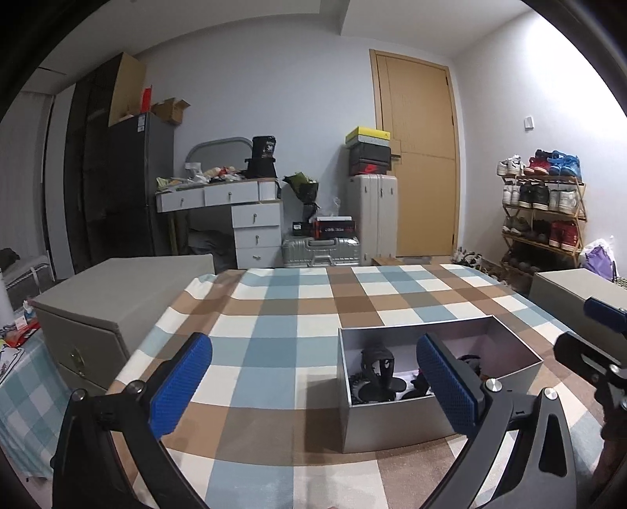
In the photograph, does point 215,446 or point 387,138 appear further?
point 387,138

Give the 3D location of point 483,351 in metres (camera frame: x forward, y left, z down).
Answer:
(0.220, -0.199, 0.098)

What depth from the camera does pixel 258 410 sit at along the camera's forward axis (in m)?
0.193

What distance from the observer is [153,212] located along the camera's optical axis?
1.535 m

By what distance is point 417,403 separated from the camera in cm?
12.8

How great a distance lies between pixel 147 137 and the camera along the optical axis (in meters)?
1.327

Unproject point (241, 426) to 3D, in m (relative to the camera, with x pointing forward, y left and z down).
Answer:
(0.173, 0.065, 0.141)

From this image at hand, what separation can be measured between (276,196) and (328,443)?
166.5cm

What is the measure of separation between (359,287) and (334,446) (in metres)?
0.351

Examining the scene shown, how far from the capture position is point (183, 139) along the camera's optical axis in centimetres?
177.4

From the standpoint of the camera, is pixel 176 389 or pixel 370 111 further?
pixel 370 111

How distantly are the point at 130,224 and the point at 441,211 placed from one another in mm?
2832

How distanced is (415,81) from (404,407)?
270.0 cm

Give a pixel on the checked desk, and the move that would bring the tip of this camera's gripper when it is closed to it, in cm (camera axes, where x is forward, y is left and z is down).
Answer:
(274, 313), offset (25.3, 6.4, 3.9)

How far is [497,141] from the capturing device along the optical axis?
4.707 ft

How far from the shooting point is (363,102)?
1794 millimetres

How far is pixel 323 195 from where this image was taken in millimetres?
2044

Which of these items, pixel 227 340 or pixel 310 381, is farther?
pixel 227 340
